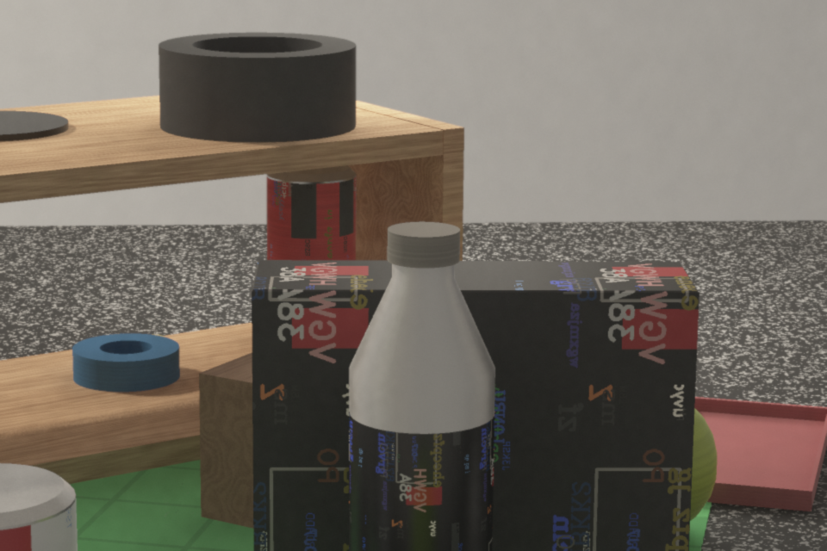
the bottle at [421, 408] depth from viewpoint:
0.88 m.
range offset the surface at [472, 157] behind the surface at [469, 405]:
3.42 m.
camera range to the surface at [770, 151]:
4.78 m.
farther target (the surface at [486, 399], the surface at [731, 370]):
The surface at [731, 370].
